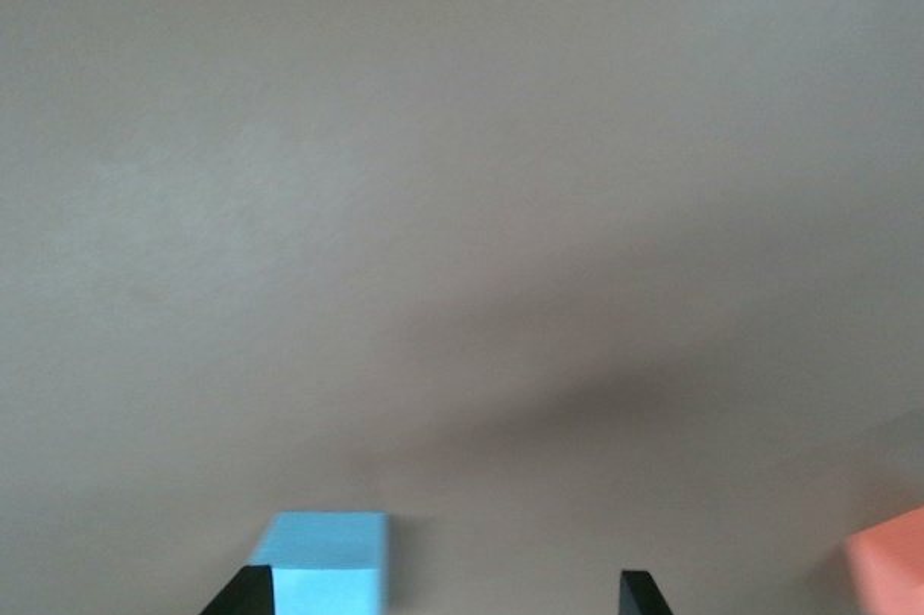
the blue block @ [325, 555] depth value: 289mm
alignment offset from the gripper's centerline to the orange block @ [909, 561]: 255mm to the right; 72mm down
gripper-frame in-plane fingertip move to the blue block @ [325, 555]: 69mm to the left; 47mm down
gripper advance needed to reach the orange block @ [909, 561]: 163mm
